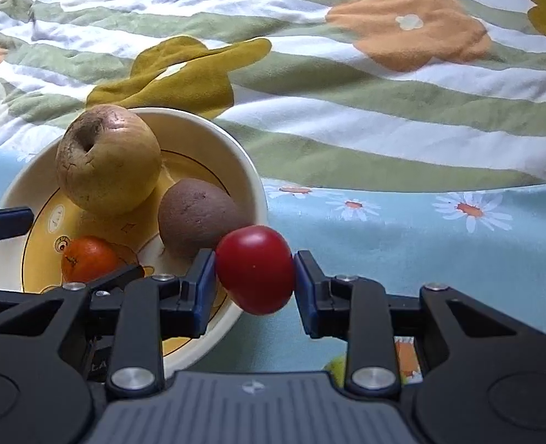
<question>How much farther from the camera is the spot at column 249, row 20 than the blue daisy cloth at column 466, row 254?
[A] 23.5 cm
[B] 41.5 cm</question>
<answer>[B] 41.5 cm</answer>
<question>How much farther from the camera is the red tomato at column 255, row 268 than the spot at column 127, row 351?
[A] 16.6 cm
[B] 10.3 cm
[C] 26.8 cm
[D] 6.3 cm</question>
<answer>[D] 6.3 cm</answer>
<question>How much farther from the camera is the spot at column 184, row 59 than the spot at column 482, row 171?
[A] 25.1 cm
[B] 16.6 cm
[C] 7.2 cm
[D] 10.9 cm</question>
<answer>[B] 16.6 cm</answer>
